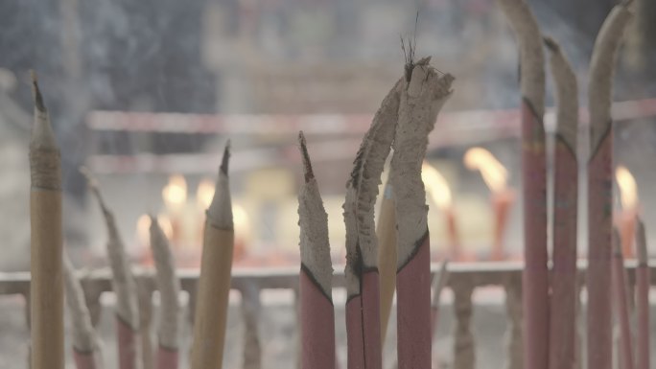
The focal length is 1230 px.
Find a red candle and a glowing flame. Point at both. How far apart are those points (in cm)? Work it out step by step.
Red candle: at (497, 196), depth ≈ 109.0 cm
Glowing flame: at (436, 186), depth ≈ 107.2 cm
Difference across the image ≈ 5.6 cm
Depth difference = 109.0 - 107.2 = 1.8 cm
Distance = √(difference across the image² + depth difference²) = √(5.6² + 1.8²) = 5.9 cm
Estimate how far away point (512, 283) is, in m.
0.665
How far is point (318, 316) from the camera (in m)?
0.374
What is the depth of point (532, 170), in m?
0.435
